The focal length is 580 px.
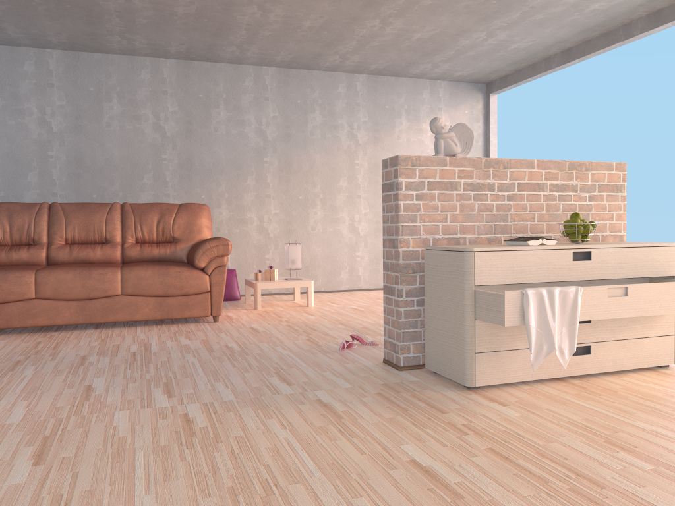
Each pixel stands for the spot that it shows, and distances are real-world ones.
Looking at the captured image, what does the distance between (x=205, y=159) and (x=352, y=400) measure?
169 inches

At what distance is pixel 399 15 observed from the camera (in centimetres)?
484

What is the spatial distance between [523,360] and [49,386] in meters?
2.13

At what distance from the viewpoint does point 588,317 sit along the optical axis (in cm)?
241

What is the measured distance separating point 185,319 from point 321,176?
100 inches

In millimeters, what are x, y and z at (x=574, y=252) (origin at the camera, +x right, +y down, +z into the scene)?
(1084, -5, 2674)

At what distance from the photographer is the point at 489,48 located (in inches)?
227

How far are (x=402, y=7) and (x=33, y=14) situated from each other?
9.77ft

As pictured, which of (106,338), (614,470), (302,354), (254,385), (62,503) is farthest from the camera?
(106,338)

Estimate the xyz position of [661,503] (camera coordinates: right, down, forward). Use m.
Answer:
(0.81, 0.63, 1.46)

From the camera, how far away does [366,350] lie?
11.0 feet

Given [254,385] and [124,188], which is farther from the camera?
[124,188]

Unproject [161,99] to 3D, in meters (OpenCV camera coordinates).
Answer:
(-1.79, -1.57, 5.95)

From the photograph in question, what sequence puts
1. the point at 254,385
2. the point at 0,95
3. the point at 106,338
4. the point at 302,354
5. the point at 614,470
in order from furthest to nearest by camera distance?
1. the point at 0,95
2. the point at 106,338
3. the point at 302,354
4. the point at 254,385
5. the point at 614,470

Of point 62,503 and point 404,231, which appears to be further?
point 404,231

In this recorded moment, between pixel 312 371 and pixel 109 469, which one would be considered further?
pixel 312 371

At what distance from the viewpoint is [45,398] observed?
2472mm

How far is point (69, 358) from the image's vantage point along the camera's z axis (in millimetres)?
3270

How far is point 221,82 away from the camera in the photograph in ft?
20.1

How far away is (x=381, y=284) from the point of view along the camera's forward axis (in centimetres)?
681

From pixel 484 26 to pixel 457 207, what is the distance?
287cm

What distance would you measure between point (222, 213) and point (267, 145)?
0.88 meters

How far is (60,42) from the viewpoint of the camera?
17.8 feet
